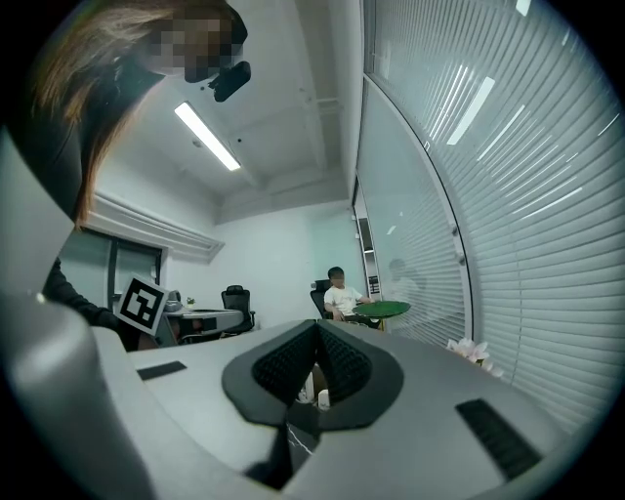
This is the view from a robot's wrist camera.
Relative to the camera, the point at (205, 263) sits at a depth of 290 cm.
Looking through the camera, the point at (284, 136) is about 220 cm away.
The point at (196, 162) sits 219 cm from the camera.
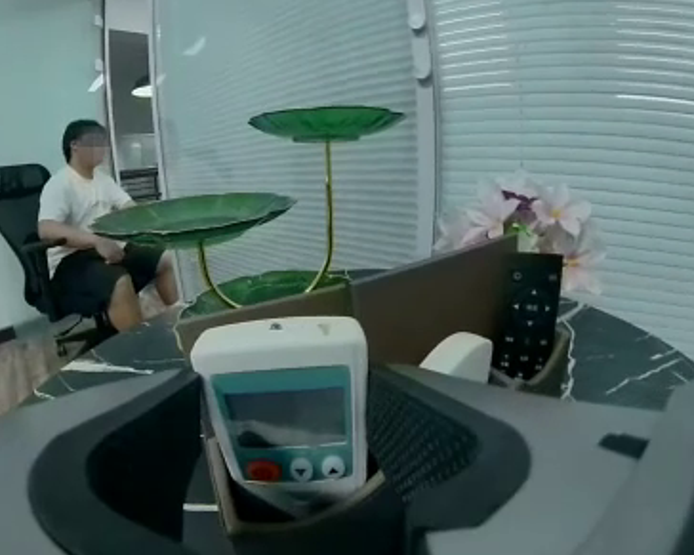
Relative to the camera, the point at (174, 105) sits at a depth of 85 cm.
Looking through the camera, the point at (37, 77) is about 84 cm away.
The point at (296, 143) sits 67 cm from the camera.
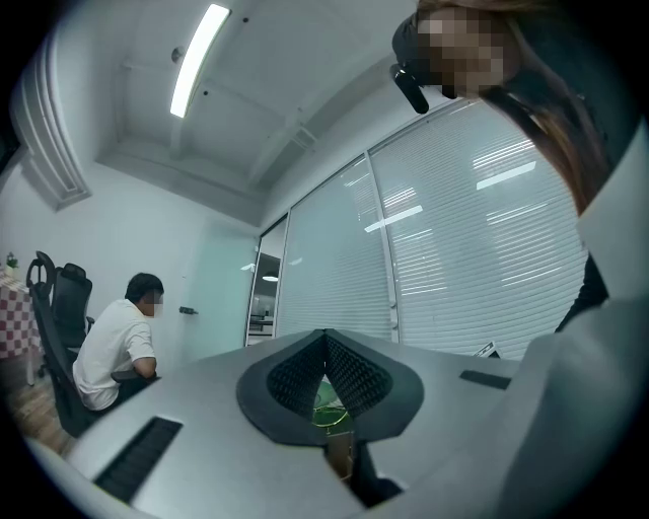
Relative to the camera, the point at (312, 169) sits at a depth of 174 cm.
Looking through the camera, the point at (189, 187) is about 179 cm away.
The point at (246, 310) sits 203 cm from the camera.
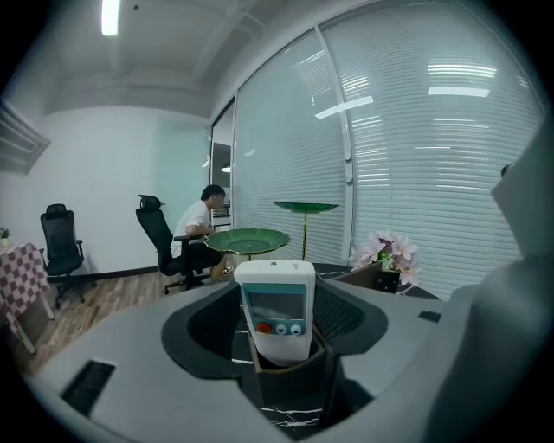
Relative to the camera, the point at (203, 117) sits at a depth of 171 cm.
Looking through the camera, the point at (304, 254) is about 36 cm away.
The point at (172, 227) sits 164 cm from the camera.
